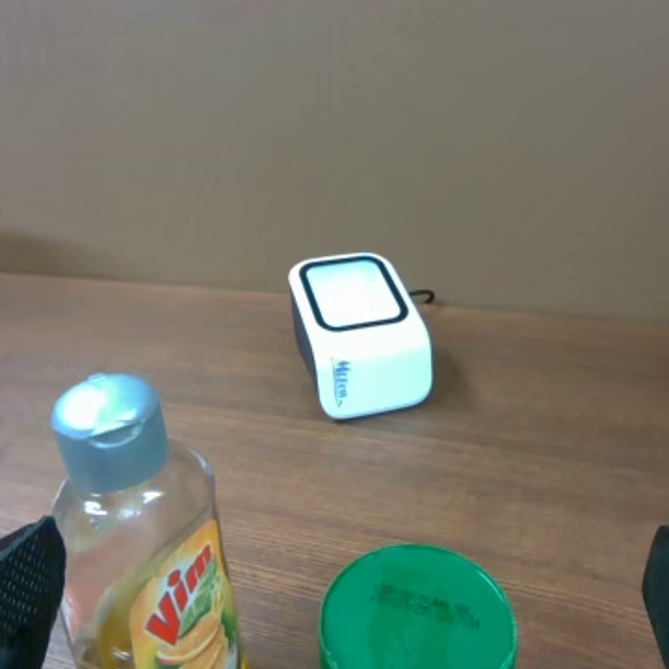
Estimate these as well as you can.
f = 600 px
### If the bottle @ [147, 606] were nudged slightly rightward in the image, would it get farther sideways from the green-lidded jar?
no

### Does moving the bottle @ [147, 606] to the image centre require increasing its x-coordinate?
yes

